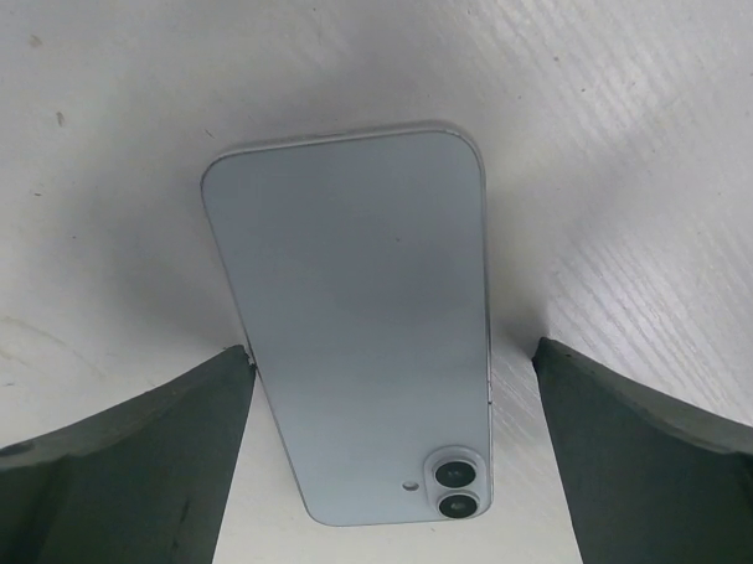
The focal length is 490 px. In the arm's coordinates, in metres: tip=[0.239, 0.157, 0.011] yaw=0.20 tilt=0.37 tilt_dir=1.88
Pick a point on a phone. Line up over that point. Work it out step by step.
Phone: pixel (351, 234)
Going straight down, the gripper lands at: (393, 351)
Offset right in the image ≈ -0.011 m
Offset up in the image ≈ 0.039 m
Image right, in the arm's axes = (cos(yaw), sin(yaw)) = (cos(0.20), sin(0.20)) = (0.980, 0.199)
Image up, in the arm's axes = (-sin(yaw), cos(yaw)) = (-0.199, 0.980)
Move = offset right × image right + offset up × image up = -0.011 × (0.980, 0.199) + 0.039 × (-0.199, 0.980) = (-0.019, 0.036) m
Target = tip + move = (0.239, 0.157) + (-0.019, 0.036) = (0.220, 0.193) m
Distance to move = √((-0.019)² + 0.036²) = 0.041 m
Already lined up (within 0.02 m)? 0.041 ≥ 0.02, so no
